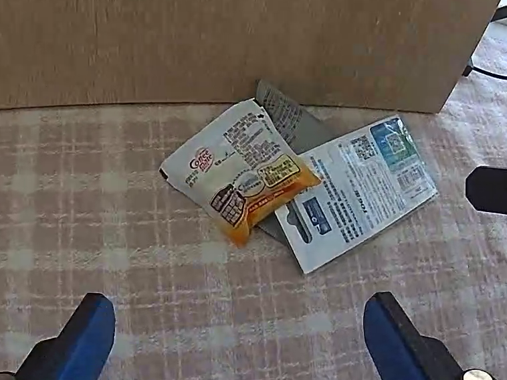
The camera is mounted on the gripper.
To find the white-and-orange snack sachet at 240,179 in the image after spotting the white-and-blue printed card pack at 357,193, should I look left or right?

left

If the white-and-orange snack sachet at 240,179 stays put and the white-and-blue printed card pack at 357,193 is nudged so they touch, which way is the white-and-blue printed card pack at 357,193 nudged, right or left, as the camera sees it?

left

In a top-to-bottom list of what's in the photo, would the grey packet at 290,119 be placed ahead of the white-and-orange snack sachet at 240,179?

yes

A caption banner slides in from one edge of the photo. From which edge, bottom or top, must it come to cover the grey packet at 290,119 before the white-and-blue printed card pack at 357,193?

top

